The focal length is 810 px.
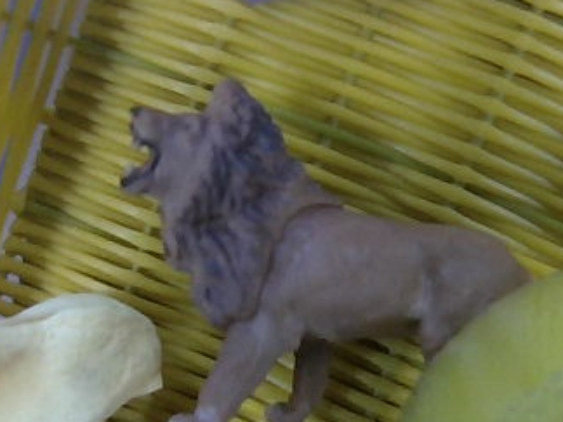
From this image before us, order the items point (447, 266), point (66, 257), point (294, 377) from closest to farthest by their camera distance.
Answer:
point (447, 266) → point (294, 377) → point (66, 257)

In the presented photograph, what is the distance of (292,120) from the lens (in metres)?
0.20

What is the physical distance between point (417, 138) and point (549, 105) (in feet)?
0.11

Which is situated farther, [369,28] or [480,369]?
[369,28]

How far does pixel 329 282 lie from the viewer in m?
0.17

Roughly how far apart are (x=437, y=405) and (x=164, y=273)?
9.5 cm

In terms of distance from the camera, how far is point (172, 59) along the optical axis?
0.21m

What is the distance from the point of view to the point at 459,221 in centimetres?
19.5

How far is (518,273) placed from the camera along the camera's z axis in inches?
6.68

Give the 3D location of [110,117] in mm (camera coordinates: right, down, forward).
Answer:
(-43, -23, 214)

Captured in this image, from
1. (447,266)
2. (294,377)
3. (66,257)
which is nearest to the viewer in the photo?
(447,266)

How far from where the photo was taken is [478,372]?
129 millimetres

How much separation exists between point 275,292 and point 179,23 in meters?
0.08

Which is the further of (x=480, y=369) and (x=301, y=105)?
(x=301, y=105)

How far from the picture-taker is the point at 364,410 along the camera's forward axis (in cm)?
20.1

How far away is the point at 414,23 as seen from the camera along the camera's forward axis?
0.648 ft

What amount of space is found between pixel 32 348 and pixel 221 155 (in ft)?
0.20

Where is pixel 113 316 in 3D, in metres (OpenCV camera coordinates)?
(-0.038, 0.024, 0.188)

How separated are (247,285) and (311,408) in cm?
4.0

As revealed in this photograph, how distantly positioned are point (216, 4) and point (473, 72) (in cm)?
6.5

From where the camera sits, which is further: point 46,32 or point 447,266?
point 46,32

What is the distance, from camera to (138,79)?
213 millimetres

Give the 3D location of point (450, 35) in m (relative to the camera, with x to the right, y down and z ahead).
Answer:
(0.041, -0.042, 0.195)
